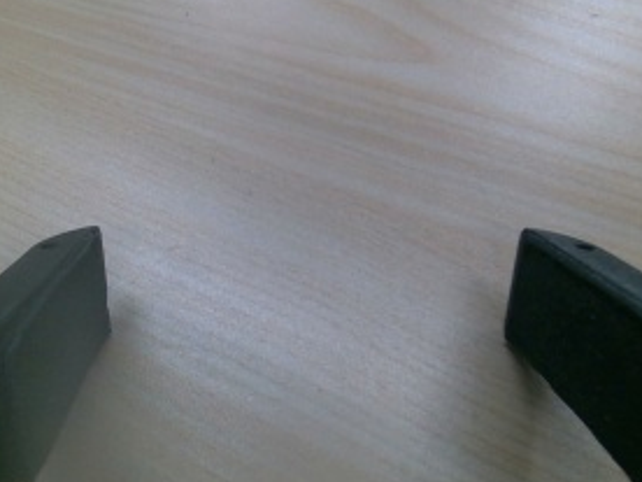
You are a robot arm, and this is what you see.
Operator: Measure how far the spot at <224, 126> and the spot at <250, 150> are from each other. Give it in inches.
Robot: About 0.4 inches.
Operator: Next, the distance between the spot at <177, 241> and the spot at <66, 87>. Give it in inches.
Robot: 2.2 inches or so.
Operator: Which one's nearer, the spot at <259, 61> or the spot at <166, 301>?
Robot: I'd say the spot at <166, 301>.
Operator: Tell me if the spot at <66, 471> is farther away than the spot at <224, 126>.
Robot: No
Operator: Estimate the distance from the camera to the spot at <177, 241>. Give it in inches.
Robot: It's roughly 4.3 inches from the lens.
